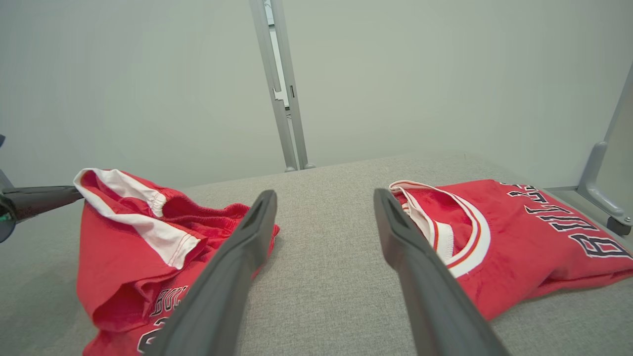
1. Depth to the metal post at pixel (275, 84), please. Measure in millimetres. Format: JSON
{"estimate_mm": 733}
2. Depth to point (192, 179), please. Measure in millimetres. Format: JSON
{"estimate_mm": 844}
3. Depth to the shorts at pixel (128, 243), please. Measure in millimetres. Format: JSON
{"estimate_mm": 247}
